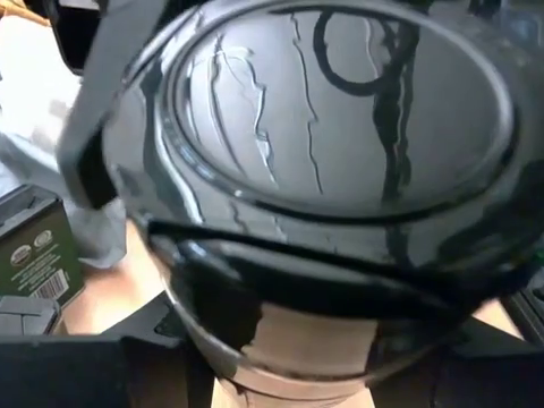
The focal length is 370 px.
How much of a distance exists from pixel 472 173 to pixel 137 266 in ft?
0.890

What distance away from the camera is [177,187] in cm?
4.7

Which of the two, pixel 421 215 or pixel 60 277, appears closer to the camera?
pixel 421 215

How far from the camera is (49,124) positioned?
0.859 ft

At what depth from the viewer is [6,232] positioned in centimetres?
18.1

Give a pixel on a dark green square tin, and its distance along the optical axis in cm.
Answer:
(18, 249), 19.1 cm

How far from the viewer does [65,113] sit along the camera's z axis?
270 mm

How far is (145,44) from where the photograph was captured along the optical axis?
64 mm

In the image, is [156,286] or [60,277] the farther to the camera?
[156,286]

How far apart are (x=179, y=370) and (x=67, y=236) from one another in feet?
0.674

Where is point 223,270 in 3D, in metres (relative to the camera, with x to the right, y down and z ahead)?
(-0.006, 0.009, 0.047)

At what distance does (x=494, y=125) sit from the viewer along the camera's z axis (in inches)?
2.08

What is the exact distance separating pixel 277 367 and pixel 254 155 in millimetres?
36

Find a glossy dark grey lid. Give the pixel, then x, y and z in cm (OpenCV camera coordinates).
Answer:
(330, 147), at (0.7, -0.7, 4.8)

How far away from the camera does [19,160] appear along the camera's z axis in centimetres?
26.0

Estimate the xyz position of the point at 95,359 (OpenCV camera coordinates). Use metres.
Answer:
(-0.017, 0.015, 0.034)

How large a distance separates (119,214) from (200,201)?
0.226m

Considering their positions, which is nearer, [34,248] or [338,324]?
[338,324]

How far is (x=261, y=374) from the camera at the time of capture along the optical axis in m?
0.065
